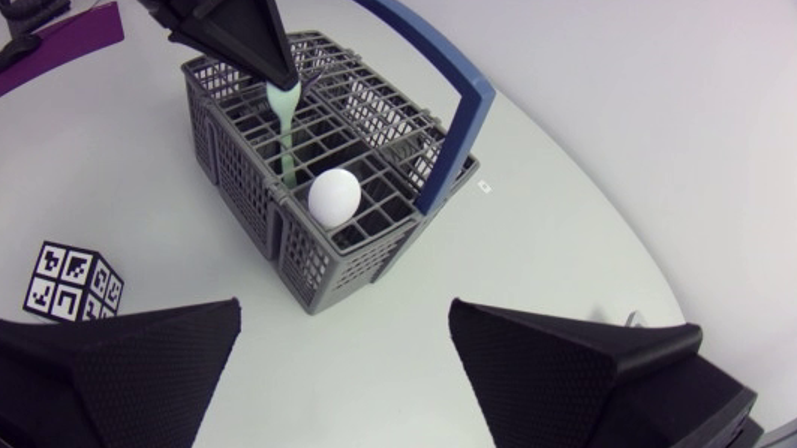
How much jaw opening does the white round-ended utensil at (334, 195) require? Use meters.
I'd put it at 0.028 m.
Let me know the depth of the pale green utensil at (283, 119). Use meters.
0.210 m or so.
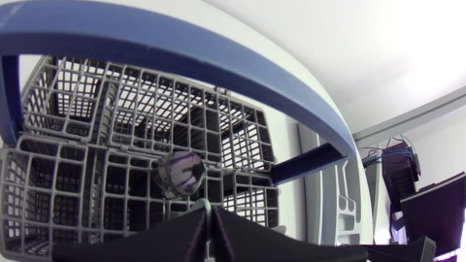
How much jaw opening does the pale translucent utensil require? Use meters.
I'd put it at 0.030 m.
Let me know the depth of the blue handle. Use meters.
0.054 m or so.
